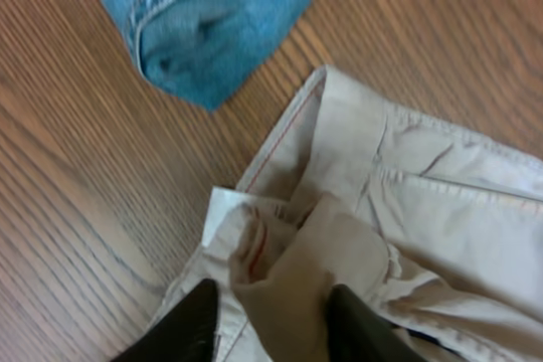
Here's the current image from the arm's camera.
Need to know: does aligning with the cloth @ (483, 215) require a leftward move of the jaws? (yes/no)
No.
How far ahead of your fingertips is the cloth @ (483, 215), counting only the way the gripper faces, in centimetres? Leave out the unit.
10.2
